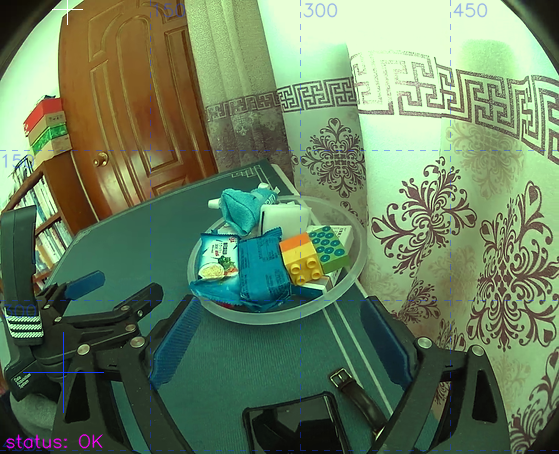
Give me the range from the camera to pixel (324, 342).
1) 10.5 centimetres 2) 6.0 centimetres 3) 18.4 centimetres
3) 18.4 centimetres
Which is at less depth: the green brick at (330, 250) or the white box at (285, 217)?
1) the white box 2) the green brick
2) the green brick
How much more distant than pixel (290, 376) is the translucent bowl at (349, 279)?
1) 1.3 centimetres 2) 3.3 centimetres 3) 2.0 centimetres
2) 3.3 centimetres
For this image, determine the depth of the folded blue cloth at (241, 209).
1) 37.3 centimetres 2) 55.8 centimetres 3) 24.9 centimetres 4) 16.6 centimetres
3) 24.9 centimetres
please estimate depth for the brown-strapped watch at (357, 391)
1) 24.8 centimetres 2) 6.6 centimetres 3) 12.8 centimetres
3) 12.8 centimetres
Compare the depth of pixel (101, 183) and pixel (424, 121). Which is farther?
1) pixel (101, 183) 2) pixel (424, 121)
1) pixel (101, 183)
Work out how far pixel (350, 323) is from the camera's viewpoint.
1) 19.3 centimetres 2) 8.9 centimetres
1) 19.3 centimetres
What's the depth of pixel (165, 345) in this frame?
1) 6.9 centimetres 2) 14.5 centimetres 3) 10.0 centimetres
1) 6.9 centimetres
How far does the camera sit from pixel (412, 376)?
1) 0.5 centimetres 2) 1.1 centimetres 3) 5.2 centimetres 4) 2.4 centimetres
3) 5.2 centimetres
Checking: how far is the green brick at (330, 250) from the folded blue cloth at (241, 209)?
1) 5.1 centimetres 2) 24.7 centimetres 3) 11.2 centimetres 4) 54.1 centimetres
3) 11.2 centimetres
